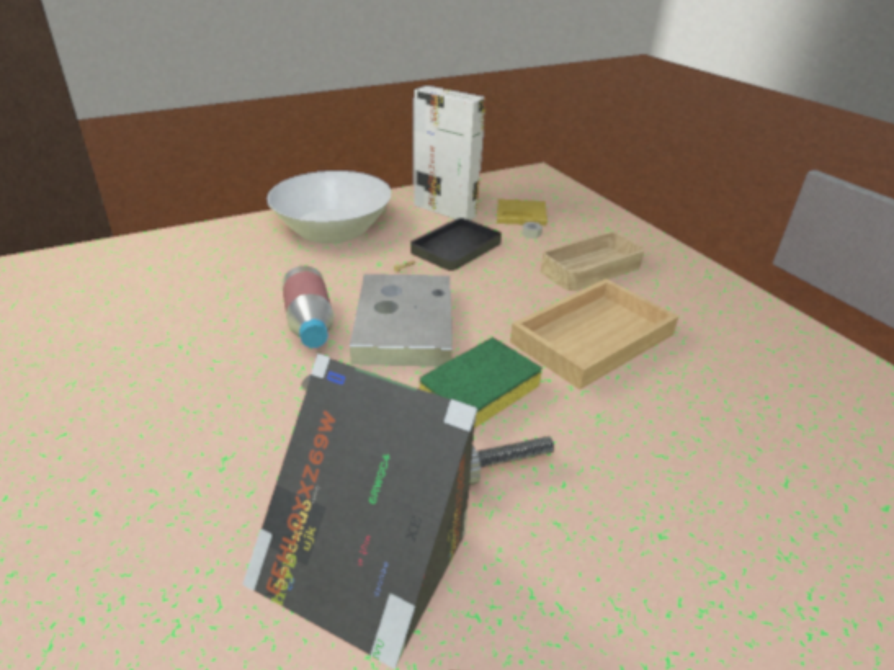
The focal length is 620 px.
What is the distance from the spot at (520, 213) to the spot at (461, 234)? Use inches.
4.6
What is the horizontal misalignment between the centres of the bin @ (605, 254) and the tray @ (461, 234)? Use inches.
7.4
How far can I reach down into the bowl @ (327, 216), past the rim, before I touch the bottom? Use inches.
1.9
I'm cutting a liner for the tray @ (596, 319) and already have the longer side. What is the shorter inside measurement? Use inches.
3.5
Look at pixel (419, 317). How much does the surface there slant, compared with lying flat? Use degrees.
0
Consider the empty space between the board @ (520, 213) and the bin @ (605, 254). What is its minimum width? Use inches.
3.8
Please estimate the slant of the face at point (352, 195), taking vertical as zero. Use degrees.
37
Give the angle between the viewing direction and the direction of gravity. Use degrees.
54
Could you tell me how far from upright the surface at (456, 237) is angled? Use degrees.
89
